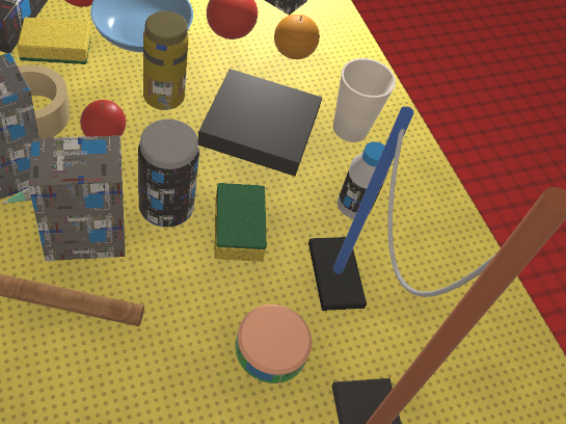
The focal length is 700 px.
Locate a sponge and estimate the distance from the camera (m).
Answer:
(240, 222), 0.884 m

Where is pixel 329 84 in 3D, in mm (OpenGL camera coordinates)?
(73, 199, -1100)

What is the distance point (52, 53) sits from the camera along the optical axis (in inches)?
40.21

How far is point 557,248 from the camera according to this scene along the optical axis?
2.098 meters

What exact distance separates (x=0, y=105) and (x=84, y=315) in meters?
0.260

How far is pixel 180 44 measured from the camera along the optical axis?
36.33 inches

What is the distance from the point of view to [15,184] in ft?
2.891

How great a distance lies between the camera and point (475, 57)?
8.292 ft

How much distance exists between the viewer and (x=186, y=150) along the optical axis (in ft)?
2.648

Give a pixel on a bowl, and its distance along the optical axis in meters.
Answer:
[132, 8], 1.120 meters

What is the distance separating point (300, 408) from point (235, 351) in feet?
0.319

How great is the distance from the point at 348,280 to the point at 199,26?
505mm

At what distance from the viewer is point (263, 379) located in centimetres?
80.2

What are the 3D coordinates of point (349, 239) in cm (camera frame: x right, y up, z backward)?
(7.6, -3.2, -82.7)

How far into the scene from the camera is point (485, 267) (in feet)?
1.723
